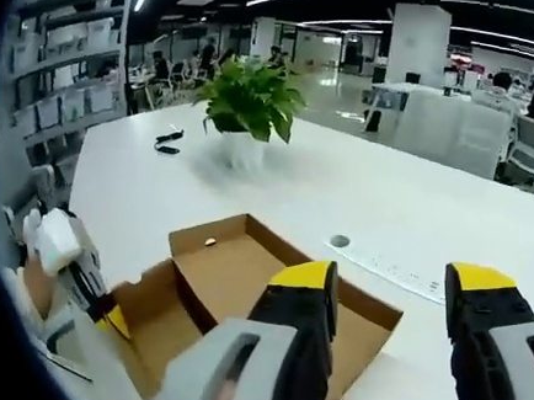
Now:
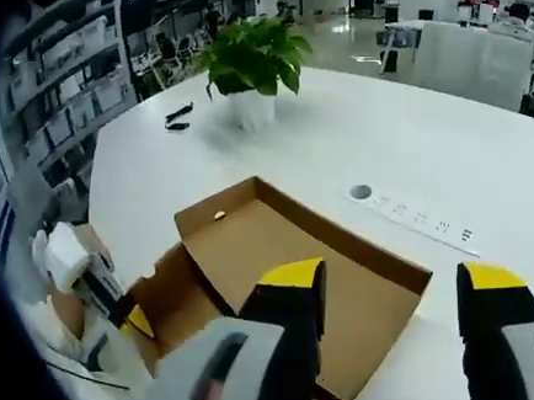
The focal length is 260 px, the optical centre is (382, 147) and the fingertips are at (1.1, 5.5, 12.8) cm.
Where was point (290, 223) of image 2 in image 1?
[276, 259]
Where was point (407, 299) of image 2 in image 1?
[379, 334]
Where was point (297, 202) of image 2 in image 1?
[284, 241]
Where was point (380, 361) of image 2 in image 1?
[349, 386]
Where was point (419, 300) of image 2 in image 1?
[389, 336]
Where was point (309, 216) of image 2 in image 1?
[295, 254]
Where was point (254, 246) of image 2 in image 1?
[242, 274]
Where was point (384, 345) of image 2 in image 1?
[357, 369]
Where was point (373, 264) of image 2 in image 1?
[349, 301]
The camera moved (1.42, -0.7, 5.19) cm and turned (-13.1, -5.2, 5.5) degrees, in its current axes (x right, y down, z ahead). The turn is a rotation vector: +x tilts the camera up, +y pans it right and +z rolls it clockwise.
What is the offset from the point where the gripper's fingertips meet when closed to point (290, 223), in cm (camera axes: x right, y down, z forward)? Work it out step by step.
Same point in image 1: (276, 259)
Lens distortion: too large to triangulate
Estimated depth ≈ 34.1 cm
Right of the camera ≈ -13.1 cm
Down from the camera ≈ 10.8 cm
From the fingertips = (right, down, depth) - fingertips = (-13.1, 10.8, 34.1) - (1.1, 5.5, 12.8) = (-14.2, 5.3, 21.3) cm
Between the fingers? no
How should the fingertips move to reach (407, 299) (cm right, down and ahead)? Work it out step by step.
Same point in image 1: (379, 334)
Lens distortion: too large to triangulate
Estimated depth ≈ 25.2 cm
Right of the camera ≈ 2.8 cm
Down from the camera ≈ 16.9 cm
From the fingertips = (right, down, depth) - fingertips = (2.8, 16.9, 25.2) - (1.1, 5.5, 12.8) = (1.7, 11.4, 12.4) cm
Between the fingers? no
